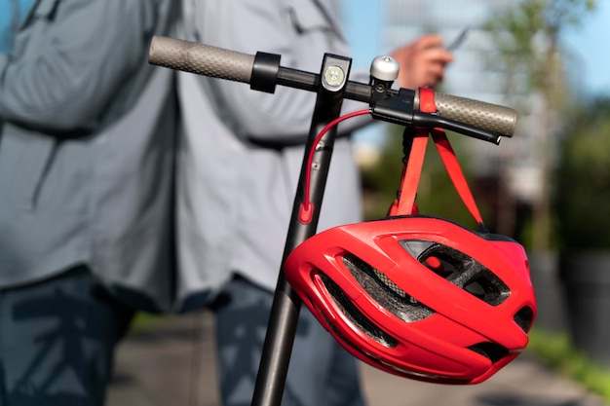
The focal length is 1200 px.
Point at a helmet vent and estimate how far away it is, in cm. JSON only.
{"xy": [459, 270], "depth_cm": 132.1}
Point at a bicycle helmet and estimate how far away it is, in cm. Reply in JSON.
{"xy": [418, 284], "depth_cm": 129.0}
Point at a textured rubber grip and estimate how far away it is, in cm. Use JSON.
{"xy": [201, 58], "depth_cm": 139.7}
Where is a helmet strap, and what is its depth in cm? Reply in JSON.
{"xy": [418, 163], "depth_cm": 137.7}
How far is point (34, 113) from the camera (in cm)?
173.2
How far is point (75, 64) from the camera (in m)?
1.735
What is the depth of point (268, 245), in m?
1.807
